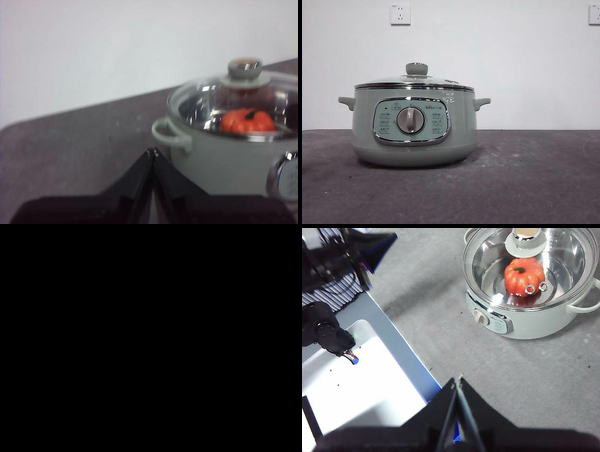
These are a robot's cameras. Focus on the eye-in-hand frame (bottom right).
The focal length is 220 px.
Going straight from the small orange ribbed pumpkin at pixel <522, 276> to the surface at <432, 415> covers 16.0 inches.
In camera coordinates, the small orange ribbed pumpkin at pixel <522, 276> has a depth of 17.1 inches.
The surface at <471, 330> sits 21.1 inches from the camera.
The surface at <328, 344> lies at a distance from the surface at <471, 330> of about 12.7 inches.
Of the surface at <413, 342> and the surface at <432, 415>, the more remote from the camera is the surface at <413, 342>.
